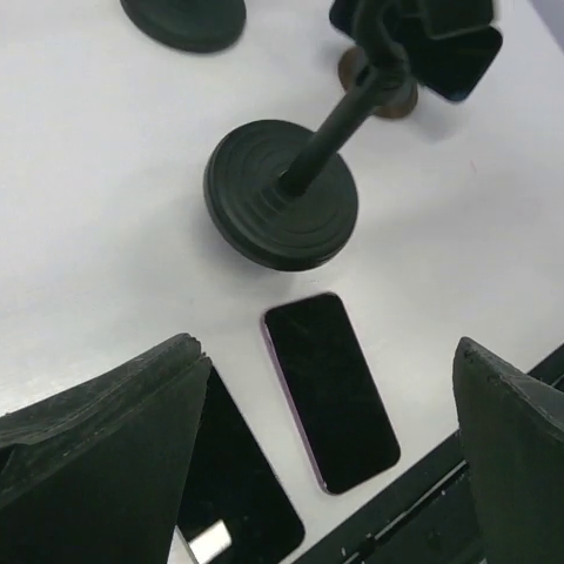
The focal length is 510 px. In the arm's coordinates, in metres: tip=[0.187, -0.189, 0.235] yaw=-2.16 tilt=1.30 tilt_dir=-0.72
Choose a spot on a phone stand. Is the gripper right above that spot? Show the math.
Phone stand: at (195, 26)
Spot straight below the gripper: (193, 428)
Error right in the image: about -0.040 m
Error up in the image: about 0.337 m
Image right, in the arm's axes = (cos(yaw), sin(yaw)) = (cos(-2.16), sin(-2.16)) = (-0.556, -0.831)
Image up, in the arm's axes = (-sin(yaw), cos(yaw)) = (0.831, -0.556)
Move = error right * image right + error up * image up = -0.040 * (-0.556, -0.831) + 0.337 * (0.831, -0.556) = (0.302, -0.154) m
New position = tip + move = (0.187, -0.189) + (0.302, -0.154) = (0.489, -0.343) m
Length of the move = sqrt(0.302^2 + (-0.154)^2) = 0.339 m
Lined up (within 0.02 m)? 0.339 >= 0.02, so no
